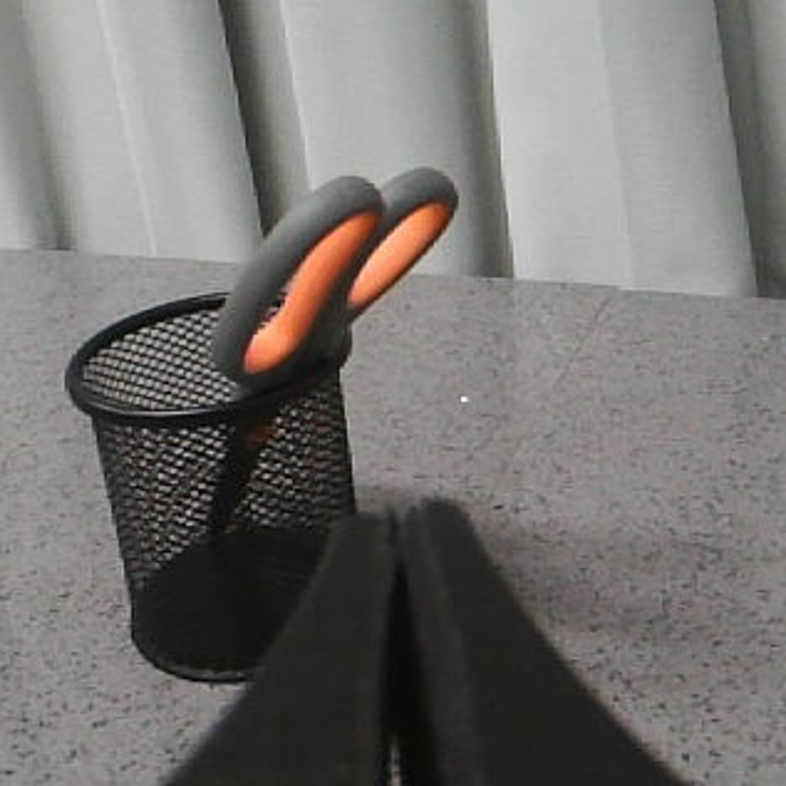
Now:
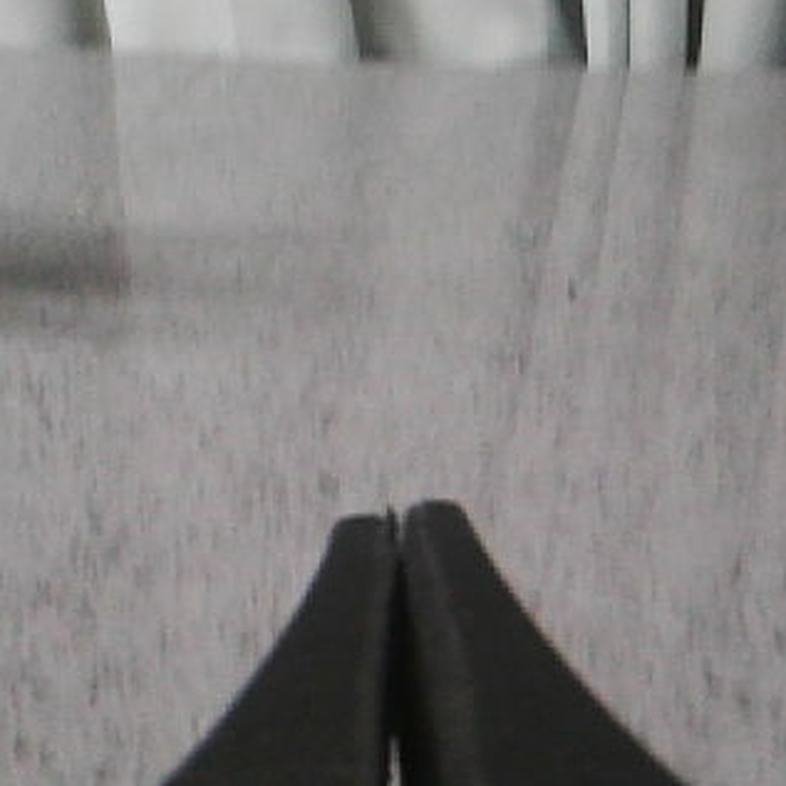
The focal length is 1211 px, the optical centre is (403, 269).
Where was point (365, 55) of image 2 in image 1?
[764, 283]
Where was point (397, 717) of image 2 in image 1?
on the gripper
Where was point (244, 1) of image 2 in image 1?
[643, 238]
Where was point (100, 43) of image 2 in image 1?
[503, 274]
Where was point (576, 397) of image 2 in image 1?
out of view
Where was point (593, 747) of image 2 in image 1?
on the gripper
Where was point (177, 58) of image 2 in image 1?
[578, 294]
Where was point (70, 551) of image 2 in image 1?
out of view
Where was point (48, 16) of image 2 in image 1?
[458, 246]
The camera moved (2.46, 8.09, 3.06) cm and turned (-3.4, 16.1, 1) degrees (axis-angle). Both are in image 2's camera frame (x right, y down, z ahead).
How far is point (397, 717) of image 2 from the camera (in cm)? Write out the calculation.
In image 1: it moves with the camera, so can't triangulate
Depth by eye ~ 8.7 cm
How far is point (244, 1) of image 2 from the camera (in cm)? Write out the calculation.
In image 1: (643, 238)
Lens distortion: small
Without the rotation = (643, 238) rotated by (3.4, -16.1, -1) degrees = (298, 165)
Shift in y = 165 - 1 = 164 px
Pixels from centre = 165 - 269 = -104 px
Depth = (focal length * move down - pixels from centre * move ahead) / shift = (1211 * 8.09 - (-104) * 3.06) / 164 = (9796.99 - (-318.24)) / 164 = 10115.23 / 164 = 61.7 cm
